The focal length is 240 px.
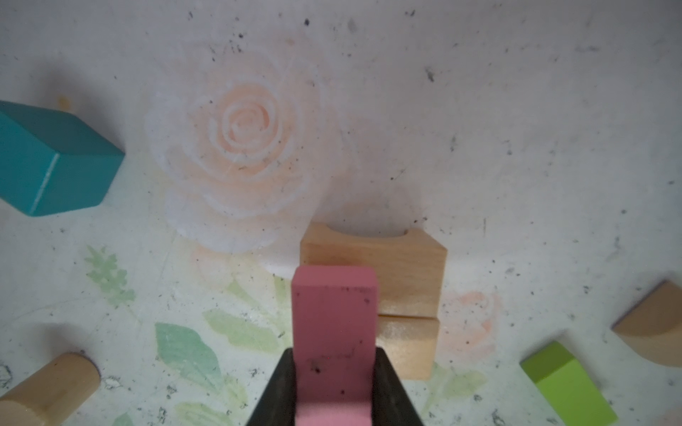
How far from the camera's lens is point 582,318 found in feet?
0.435

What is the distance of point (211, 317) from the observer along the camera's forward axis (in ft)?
0.453

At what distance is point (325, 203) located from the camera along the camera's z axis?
12.1cm

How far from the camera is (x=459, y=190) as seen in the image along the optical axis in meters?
0.118

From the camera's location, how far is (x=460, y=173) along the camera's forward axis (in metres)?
0.116

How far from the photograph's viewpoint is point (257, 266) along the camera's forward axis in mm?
130

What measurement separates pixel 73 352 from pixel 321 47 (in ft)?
0.708

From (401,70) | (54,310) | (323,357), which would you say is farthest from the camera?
(54,310)

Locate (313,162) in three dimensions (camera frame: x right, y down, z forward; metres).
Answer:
(-0.010, -0.029, 0.117)

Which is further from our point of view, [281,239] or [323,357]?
[281,239]

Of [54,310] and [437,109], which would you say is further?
[54,310]

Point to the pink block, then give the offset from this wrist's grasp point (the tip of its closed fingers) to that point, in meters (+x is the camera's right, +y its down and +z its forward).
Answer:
(334,317), offset (0.001, -0.023, -0.016)

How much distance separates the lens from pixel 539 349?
0.138 m

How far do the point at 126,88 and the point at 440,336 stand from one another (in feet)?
0.654

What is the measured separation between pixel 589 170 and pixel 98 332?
277 mm

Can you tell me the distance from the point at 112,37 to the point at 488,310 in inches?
8.77

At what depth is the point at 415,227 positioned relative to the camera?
0.404 feet

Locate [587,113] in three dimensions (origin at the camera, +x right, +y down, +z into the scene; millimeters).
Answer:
(115, -48, 109)
